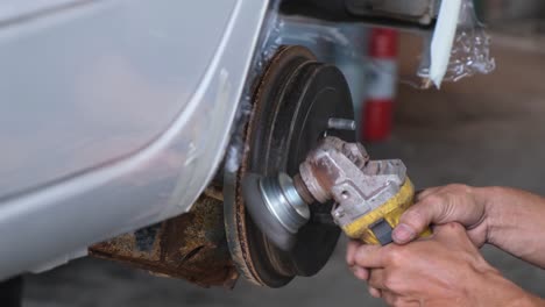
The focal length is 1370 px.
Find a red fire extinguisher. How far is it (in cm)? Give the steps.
Pixel: (380, 85)
Edge pixels: (375, 141), (386, 28)
Apparent size = √((386 − 375)² + (141 − 28)²) = 114 px
Actual size ≈ 34.7 cm
Depth = focal length × actual size ÷ apparent size = 1370 × 34.7 ÷ 114 = 417.0 cm
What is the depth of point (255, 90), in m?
1.540
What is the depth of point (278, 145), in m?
1.554
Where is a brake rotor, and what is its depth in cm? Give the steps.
Pixel: (284, 149)
Edge pixels: (266, 284), (305, 49)
Apparent size = √((305 − 266)² + (284 − 49)²) = 238 px
Actual size ≈ 27.6 cm
Depth = focal length × actual size ÷ apparent size = 1370 × 27.6 ÷ 238 = 158.9 cm
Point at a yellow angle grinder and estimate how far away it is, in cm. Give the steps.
Pixel: (340, 185)
Edge pixels: (245, 199), (412, 187)
Apparent size = √((412 − 245)² + (199 − 187)²) = 167 px
Actual size ≈ 18.5 cm
Depth = focal length × actual size ÷ apparent size = 1370 × 18.5 ÷ 167 = 151.8 cm
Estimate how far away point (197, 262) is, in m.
1.659
